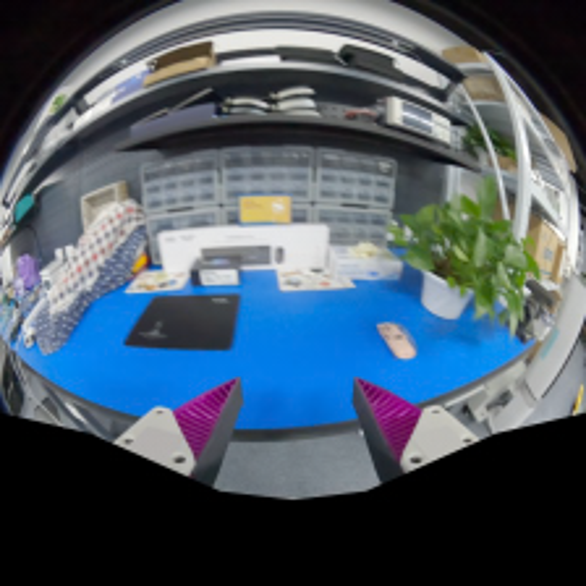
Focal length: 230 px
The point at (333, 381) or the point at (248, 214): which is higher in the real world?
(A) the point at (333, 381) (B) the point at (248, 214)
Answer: B
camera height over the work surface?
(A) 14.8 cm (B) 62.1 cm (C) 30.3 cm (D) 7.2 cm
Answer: C
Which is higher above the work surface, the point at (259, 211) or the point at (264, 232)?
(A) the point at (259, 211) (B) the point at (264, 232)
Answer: A
